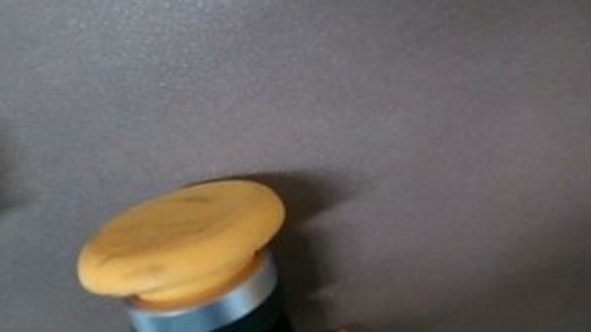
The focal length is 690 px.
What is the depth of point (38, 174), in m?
0.15
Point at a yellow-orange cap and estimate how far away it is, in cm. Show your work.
Position in the image: (184, 245)
Endpoints: (84, 285), (283, 211)
Size in the image = sqrt((283 - 84)^2 + (285 - 211)^2) = 212 px
True size: about 3.7 cm
Distance = focal length * true size / size in the image = 690 * 3.7 / 212 = 12.0 cm
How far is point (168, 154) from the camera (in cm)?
14.7
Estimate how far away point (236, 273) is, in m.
0.13
